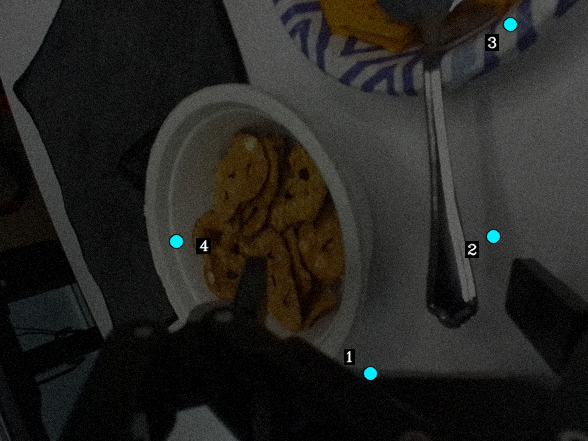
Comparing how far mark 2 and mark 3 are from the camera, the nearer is mark 3.
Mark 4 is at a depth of 0.282 m.
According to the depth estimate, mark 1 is 0.264 m from the camera.
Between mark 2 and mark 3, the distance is 0.091 m.
